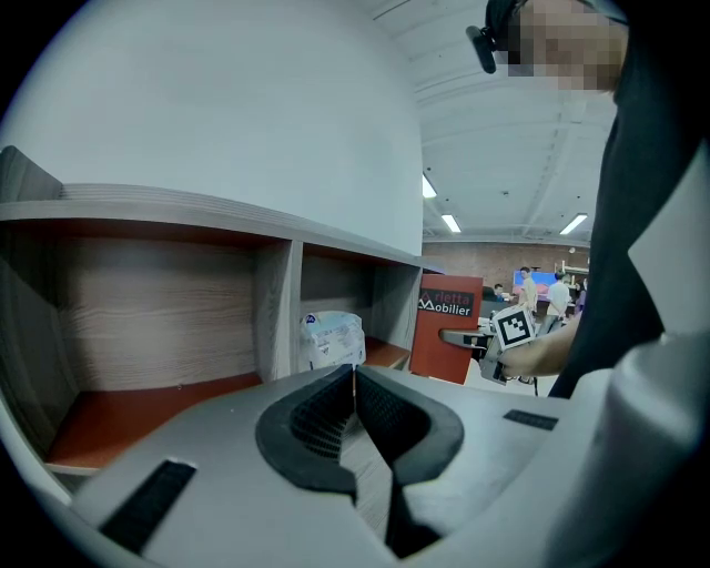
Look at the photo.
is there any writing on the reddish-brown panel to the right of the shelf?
yes, there is
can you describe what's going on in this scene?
a gripper with black ridged jaws is in front of a grey wood-look shelf with reddish-brown bases and a white and blue plastic package in one compartment. on the right, someone in dark clothes is close by, with another gripper-like device carrying a black and white square marker. further back is a big room with a few people in it.
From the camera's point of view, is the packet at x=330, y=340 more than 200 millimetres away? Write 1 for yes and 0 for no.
1
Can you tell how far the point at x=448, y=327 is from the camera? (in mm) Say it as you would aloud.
Three hundred forty-nine millimetres
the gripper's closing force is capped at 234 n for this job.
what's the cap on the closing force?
the closing force is capped at 234 n.
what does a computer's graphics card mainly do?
renders images for the display
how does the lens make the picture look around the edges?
curved like a fisheye, with dark corners
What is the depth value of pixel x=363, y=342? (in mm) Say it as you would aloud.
Three hundred seventeen millimetres
